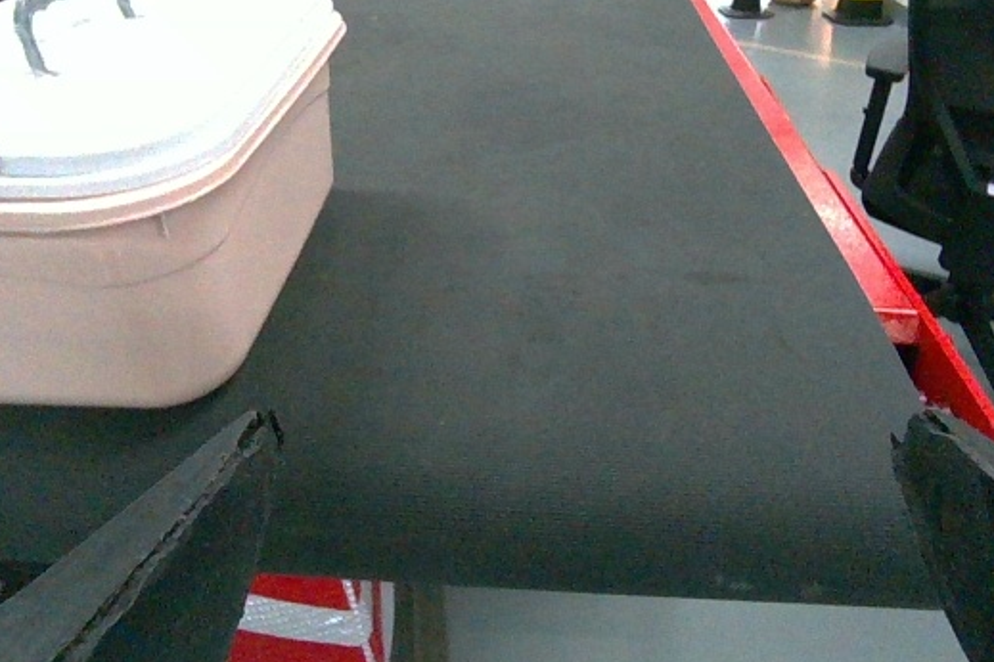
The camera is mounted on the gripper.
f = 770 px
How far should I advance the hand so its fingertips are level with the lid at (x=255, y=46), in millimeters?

372 millimeters

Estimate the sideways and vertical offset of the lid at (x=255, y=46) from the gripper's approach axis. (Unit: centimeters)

Left: 16.2 centimeters; down: 4.7 centimeters

